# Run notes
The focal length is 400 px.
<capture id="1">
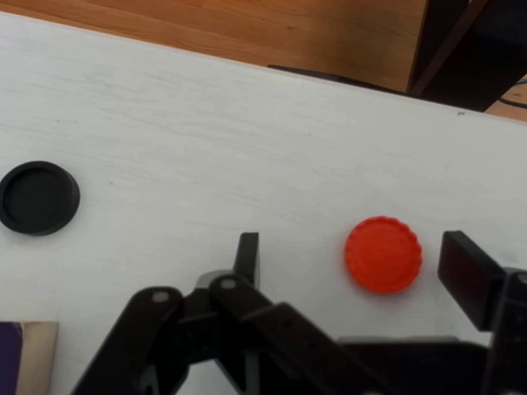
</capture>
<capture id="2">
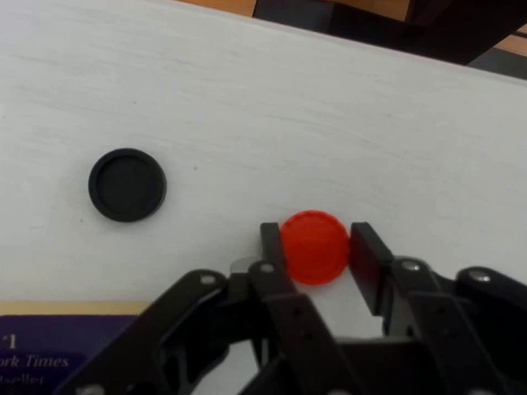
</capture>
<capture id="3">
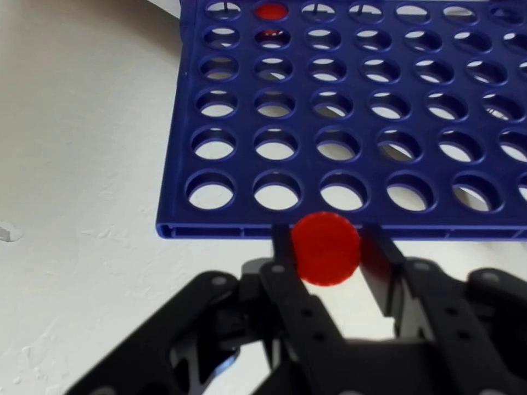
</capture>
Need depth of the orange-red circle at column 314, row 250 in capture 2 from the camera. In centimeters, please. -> 17 centimetres
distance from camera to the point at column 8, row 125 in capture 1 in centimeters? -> 19 centimetres
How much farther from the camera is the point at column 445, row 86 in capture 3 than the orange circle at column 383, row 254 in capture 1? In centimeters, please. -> 9 centimetres
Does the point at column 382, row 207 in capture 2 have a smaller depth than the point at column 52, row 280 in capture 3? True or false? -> True
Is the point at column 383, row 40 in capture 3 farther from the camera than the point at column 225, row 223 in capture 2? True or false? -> True
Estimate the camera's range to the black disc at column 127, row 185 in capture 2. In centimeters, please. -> 17 centimetres
